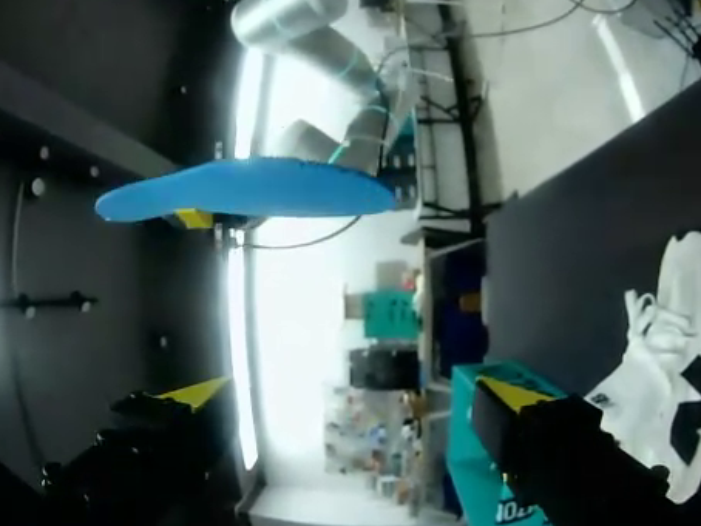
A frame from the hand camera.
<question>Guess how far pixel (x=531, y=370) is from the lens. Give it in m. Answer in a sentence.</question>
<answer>The camera is 0.60 meters from pixel (x=531, y=370).</answer>
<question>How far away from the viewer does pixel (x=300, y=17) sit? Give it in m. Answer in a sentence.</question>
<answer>It's roughly 0.39 meters from the lens.</answer>
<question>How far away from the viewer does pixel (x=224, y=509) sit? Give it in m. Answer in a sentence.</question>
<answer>The camera is 2.82 meters from pixel (x=224, y=509).</answer>
